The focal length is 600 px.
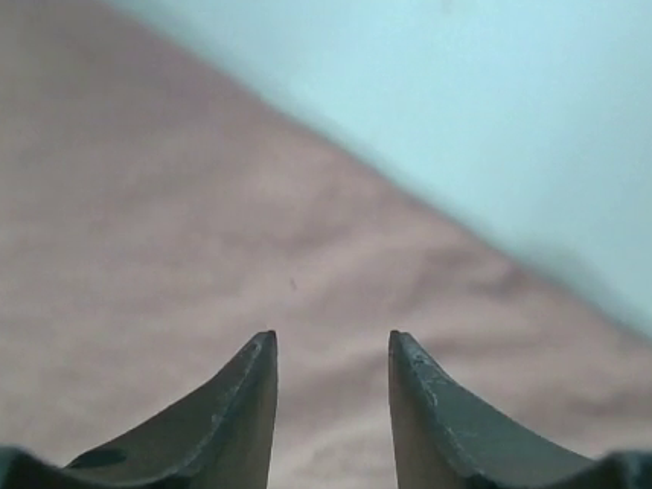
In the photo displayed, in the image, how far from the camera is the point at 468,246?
24.4 cm

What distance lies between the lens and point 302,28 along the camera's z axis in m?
0.213

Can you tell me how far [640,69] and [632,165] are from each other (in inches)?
1.54

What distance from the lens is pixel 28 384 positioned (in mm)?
218

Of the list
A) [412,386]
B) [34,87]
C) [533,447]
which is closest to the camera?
[533,447]

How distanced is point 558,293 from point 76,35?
0.212 metres

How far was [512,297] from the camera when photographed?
0.253 meters

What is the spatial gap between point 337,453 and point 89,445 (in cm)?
10.0

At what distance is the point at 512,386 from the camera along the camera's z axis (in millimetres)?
262

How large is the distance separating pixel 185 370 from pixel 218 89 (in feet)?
0.349

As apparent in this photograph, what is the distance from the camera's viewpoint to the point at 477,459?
0.234ft

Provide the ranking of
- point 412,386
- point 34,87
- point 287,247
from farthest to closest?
point 287,247 → point 34,87 → point 412,386

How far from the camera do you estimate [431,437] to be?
8.6cm

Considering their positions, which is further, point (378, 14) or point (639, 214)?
point (639, 214)

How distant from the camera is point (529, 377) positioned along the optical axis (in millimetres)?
263

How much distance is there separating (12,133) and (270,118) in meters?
0.086

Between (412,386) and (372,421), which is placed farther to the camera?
(372,421)

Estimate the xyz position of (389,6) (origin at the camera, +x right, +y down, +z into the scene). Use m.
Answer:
(0.023, -0.086, 0.218)

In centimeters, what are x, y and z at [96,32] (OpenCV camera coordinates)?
(-7.6, -7.0, 20.0)

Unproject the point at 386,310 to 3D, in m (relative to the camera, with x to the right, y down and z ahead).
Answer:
(0.024, 0.027, 0.243)

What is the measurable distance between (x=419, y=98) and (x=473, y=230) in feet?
0.189

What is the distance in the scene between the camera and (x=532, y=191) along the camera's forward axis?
24.5 cm

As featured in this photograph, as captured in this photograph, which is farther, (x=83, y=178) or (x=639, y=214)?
(x=639, y=214)
